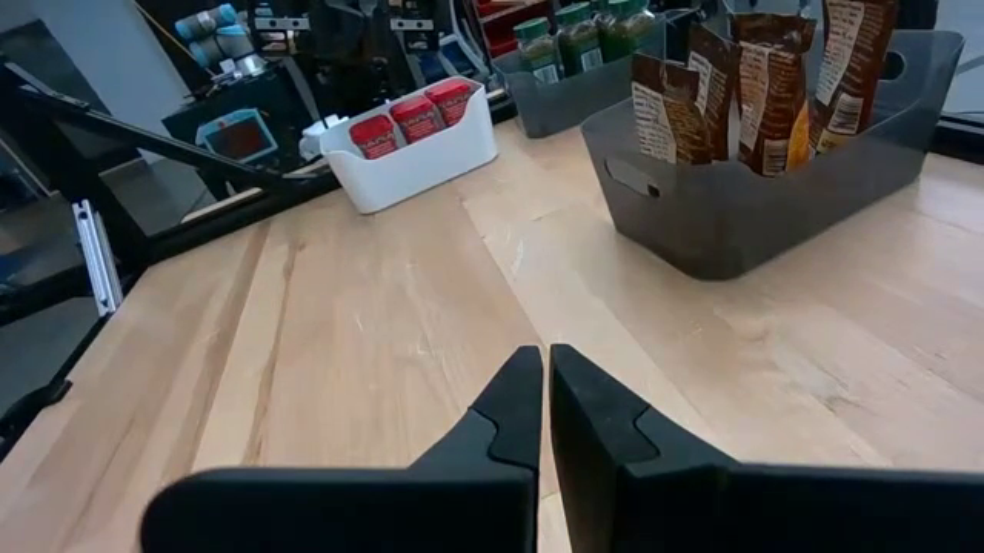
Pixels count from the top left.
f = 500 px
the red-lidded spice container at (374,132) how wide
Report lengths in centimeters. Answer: 4
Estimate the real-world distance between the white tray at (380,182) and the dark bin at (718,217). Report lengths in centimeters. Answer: 38
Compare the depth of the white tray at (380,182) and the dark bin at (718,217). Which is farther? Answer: white tray
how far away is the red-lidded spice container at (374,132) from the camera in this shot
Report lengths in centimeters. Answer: 54
